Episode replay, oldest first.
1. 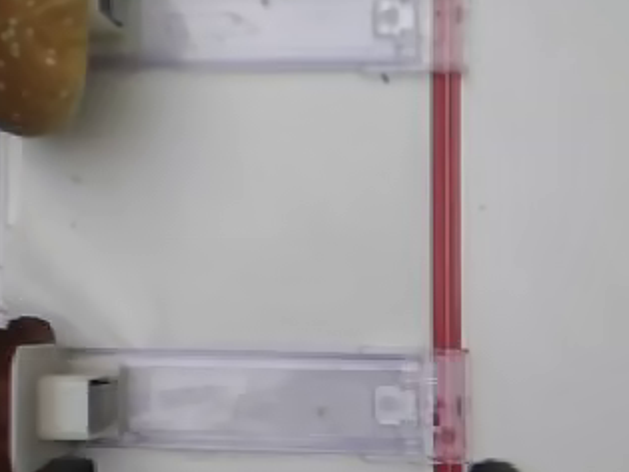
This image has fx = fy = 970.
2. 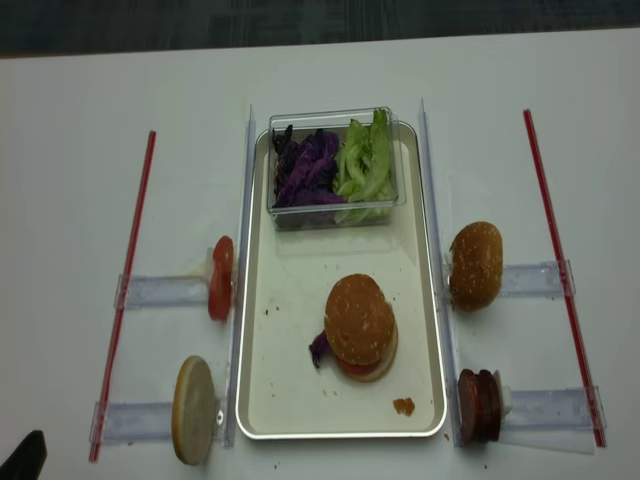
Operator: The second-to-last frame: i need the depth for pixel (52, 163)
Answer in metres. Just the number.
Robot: 0.346
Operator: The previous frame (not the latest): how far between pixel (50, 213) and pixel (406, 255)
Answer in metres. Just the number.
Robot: 0.127
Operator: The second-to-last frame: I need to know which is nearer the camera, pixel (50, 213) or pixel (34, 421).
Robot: pixel (34, 421)
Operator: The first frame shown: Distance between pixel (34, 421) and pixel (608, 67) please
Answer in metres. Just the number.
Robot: 0.221
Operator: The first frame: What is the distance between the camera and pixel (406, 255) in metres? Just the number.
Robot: 0.337
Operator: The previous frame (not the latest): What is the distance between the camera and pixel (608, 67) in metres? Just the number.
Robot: 0.338
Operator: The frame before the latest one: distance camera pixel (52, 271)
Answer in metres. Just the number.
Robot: 0.344
